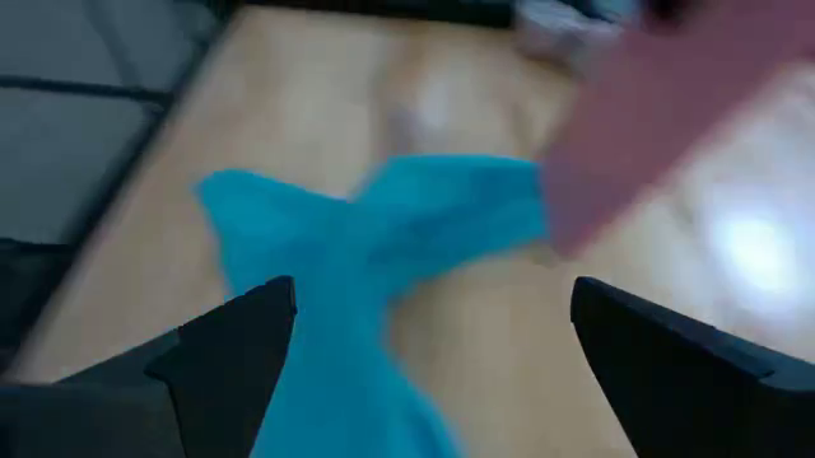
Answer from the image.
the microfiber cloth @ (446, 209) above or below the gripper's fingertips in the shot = above
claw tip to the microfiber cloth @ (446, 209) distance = 7.3 inches
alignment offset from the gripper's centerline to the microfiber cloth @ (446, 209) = right 0.6 inches; down 1.3 inches
